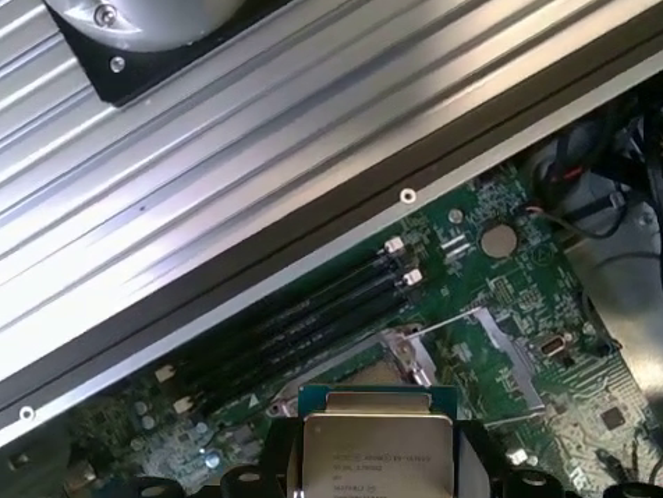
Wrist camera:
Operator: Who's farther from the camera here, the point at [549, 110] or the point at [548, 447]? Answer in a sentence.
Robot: The point at [548, 447] is farther.
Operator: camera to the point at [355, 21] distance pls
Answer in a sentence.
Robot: I'd say 348 millimeters.
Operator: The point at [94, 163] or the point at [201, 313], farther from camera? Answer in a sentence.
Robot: It would be the point at [94, 163].
